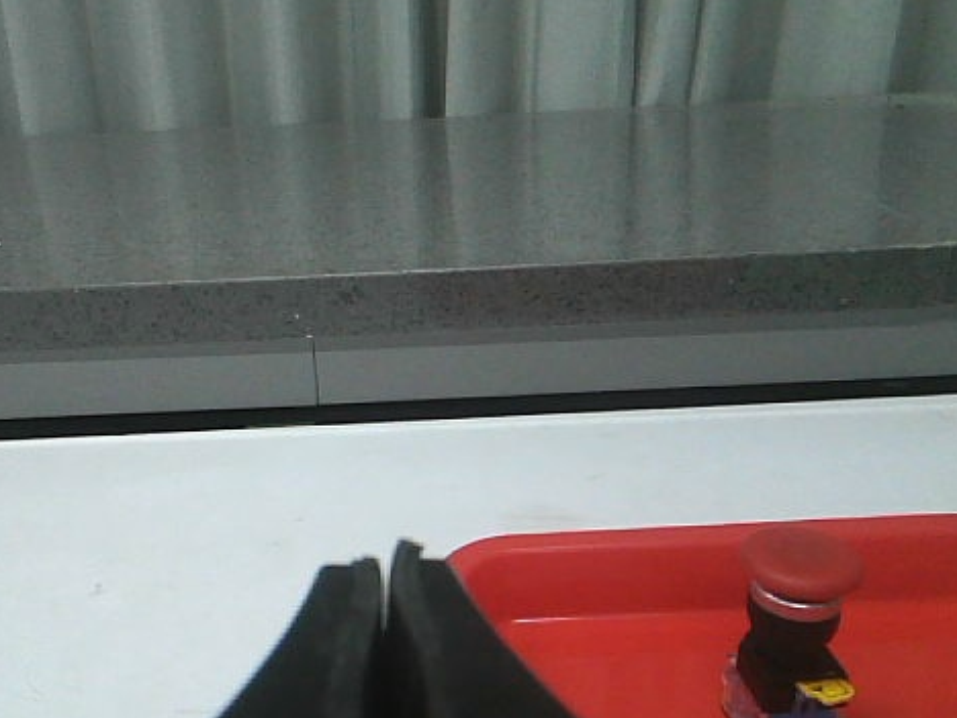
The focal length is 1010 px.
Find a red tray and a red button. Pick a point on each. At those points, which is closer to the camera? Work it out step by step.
Red tray: at (628, 622), depth ≈ 43.1 cm
Red button: at (800, 563), depth ≈ 33.4 cm
Depths: 33.4 < 43.1
Closer: red button
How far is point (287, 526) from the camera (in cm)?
52.0
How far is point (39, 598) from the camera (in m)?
0.471
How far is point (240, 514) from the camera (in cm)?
53.2
